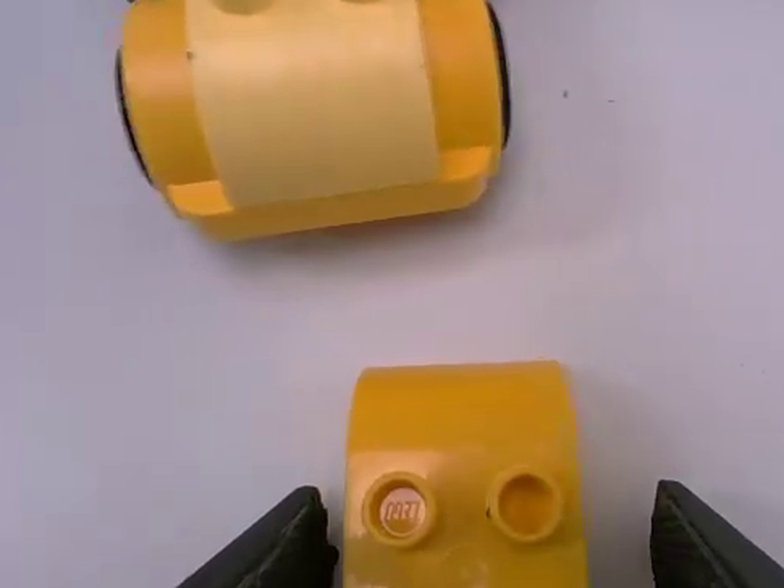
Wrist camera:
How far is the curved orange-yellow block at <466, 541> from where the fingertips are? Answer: Roughly 0.7in
